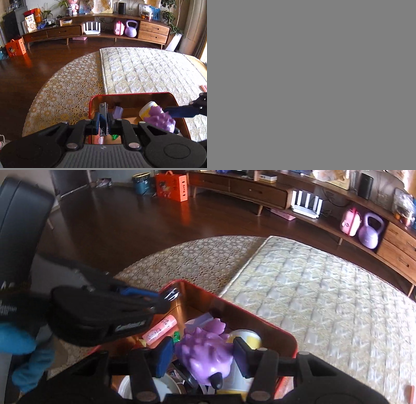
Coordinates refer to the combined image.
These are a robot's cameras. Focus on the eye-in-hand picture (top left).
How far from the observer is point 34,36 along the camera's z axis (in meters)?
1.398

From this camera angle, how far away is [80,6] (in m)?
1.361

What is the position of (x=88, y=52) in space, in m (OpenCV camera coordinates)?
(-0.207, -0.441, 1.418)

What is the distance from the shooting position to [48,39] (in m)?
1.468

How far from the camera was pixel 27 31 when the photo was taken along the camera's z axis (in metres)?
1.349

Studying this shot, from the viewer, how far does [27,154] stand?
0.131 feet

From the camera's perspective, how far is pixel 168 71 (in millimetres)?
364

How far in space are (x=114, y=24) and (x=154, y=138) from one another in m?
1.614

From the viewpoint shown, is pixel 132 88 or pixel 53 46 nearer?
pixel 132 88

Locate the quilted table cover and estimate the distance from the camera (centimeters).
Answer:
(146, 68), 36.3 centimeters

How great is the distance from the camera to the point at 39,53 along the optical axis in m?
1.457

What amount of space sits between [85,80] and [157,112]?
0.759ft

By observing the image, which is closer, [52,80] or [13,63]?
[52,80]

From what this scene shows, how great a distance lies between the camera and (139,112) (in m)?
0.201

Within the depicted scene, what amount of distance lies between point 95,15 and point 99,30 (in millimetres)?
269

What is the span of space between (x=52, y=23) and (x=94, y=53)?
1.588 meters

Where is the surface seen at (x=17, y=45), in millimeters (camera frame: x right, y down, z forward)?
(-1511, -707, 1323)

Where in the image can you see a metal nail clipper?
[103, 119]

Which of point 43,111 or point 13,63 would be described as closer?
point 43,111
